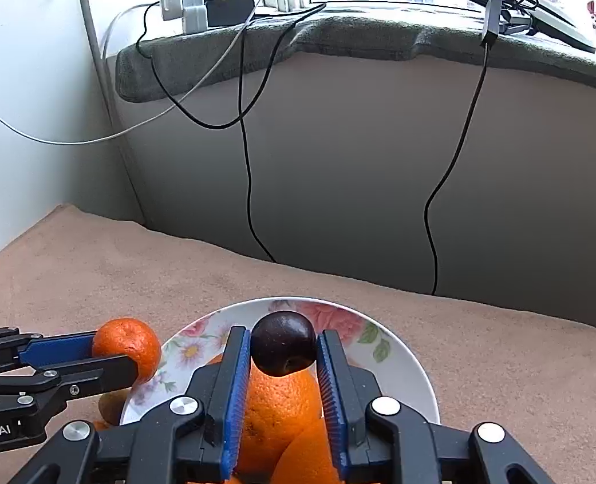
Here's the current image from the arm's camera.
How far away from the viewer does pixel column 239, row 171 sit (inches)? approx. 18 inches
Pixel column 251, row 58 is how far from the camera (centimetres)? approx. 35 centimetres
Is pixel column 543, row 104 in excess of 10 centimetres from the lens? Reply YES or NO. YES
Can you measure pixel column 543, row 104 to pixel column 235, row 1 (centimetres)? approx. 39 centimetres
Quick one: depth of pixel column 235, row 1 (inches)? approx. 15 inches
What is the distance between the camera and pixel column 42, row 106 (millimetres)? approx. 377 millimetres
